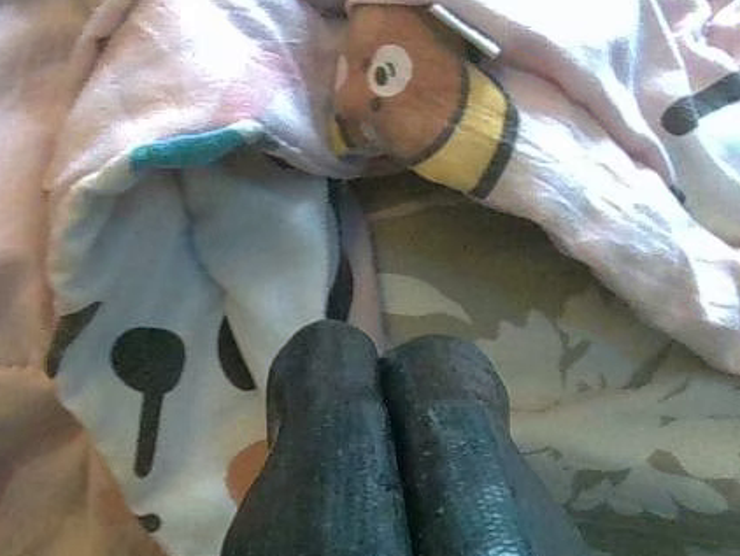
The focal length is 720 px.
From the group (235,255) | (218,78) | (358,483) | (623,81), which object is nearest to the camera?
(358,483)

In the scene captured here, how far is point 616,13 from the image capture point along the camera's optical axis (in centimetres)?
21.6

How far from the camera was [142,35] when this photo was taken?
151mm

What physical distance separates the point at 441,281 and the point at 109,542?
0.14m

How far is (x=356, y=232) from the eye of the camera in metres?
0.22

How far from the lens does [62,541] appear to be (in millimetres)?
229

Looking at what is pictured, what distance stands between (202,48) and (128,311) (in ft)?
0.20

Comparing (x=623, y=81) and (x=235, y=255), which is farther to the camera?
(x=623, y=81)

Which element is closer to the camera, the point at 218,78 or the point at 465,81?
the point at 218,78

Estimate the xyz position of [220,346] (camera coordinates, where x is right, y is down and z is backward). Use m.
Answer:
(-0.040, 0.018, -0.184)

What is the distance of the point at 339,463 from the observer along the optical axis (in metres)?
0.06

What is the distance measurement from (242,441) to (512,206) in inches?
3.72

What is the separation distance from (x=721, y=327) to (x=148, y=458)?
163 mm

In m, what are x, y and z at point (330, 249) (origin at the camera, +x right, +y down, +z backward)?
(-0.011, -0.007, -0.196)

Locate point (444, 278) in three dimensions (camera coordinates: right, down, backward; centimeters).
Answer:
(2.4, 0.0, -23.4)

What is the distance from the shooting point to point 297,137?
0.17 meters

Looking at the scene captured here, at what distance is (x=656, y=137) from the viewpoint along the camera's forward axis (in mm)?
214

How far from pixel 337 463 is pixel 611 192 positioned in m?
0.15

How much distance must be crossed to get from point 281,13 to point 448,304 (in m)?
0.10

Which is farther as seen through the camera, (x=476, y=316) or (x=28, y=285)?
(x=476, y=316)

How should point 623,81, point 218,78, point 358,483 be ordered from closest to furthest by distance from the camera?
point 358,483
point 218,78
point 623,81

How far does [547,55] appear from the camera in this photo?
0.19m

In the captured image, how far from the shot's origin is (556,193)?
185 millimetres
